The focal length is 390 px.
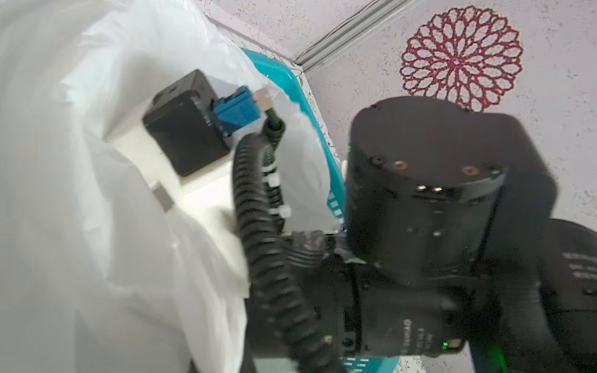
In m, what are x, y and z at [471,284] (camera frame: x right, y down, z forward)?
(0.067, 0.035, 0.177)

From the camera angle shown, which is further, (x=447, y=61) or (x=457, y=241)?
(x=447, y=61)

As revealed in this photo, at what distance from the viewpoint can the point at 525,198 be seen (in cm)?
15.2

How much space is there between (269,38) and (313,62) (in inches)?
6.25

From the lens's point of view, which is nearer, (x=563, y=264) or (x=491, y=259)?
(x=491, y=259)

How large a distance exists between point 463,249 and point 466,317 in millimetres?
47

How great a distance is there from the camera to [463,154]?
0.15 metres

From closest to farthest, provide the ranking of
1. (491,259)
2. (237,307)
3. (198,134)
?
(237,307), (198,134), (491,259)

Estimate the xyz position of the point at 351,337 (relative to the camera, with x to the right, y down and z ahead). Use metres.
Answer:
(0.021, 0.062, 0.191)

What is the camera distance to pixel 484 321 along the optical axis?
19.2 cm

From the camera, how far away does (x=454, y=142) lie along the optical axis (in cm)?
15.5

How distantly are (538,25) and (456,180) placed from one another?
771 millimetres

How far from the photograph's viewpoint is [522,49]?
771mm

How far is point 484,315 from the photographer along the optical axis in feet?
0.63

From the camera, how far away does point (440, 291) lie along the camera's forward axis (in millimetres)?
188

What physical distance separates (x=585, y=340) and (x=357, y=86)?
794 millimetres

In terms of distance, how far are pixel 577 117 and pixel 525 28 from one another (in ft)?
0.56

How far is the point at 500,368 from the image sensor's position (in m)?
0.19

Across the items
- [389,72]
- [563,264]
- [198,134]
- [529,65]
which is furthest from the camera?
[389,72]

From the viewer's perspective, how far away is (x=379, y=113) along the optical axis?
16.6cm

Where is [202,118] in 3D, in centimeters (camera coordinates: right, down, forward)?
(-3.7, -2.4, 13.9)

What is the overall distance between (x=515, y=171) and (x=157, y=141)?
0.12 metres
